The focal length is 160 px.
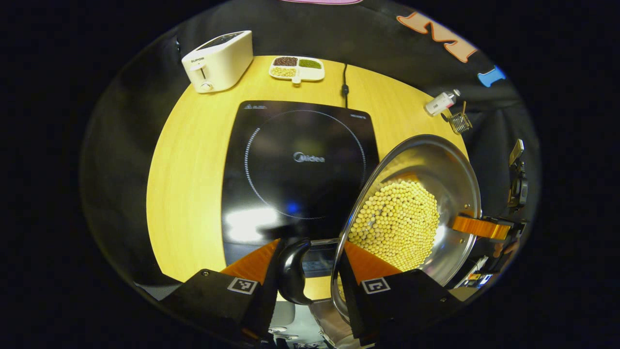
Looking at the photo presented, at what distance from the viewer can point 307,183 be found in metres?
0.236

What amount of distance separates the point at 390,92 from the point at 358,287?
577 millimetres

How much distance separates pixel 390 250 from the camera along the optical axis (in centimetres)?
16.8

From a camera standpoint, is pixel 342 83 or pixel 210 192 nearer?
pixel 210 192

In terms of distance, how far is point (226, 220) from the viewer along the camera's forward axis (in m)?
0.205

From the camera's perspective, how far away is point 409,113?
0.390 metres

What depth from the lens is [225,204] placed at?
8.28 inches

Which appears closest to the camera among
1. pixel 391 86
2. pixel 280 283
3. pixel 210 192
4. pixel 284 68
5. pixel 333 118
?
pixel 280 283

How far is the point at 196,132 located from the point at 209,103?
10.0cm

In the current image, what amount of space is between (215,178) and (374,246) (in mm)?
284

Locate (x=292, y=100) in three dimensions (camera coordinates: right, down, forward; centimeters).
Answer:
(-4.3, -20.7, 32.1)

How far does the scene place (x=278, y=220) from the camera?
0.218m

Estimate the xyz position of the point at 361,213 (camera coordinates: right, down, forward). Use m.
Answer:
(0.063, 0.050, 0.179)

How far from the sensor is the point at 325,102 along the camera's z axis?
13.23 inches

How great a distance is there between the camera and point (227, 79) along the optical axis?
0.858 ft

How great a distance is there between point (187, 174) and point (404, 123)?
56.5 cm

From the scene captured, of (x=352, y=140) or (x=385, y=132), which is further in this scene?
(x=385, y=132)

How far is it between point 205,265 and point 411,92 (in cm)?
88.1

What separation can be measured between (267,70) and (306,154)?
351 mm

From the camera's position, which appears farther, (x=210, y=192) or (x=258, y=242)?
(x=210, y=192)

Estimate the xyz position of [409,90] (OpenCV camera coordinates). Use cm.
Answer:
(39.6, -39.5, 43.4)

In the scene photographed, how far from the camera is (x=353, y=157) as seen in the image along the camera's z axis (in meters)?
0.259

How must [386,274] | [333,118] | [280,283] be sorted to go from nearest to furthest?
[386,274]
[280,283]
[333,118]
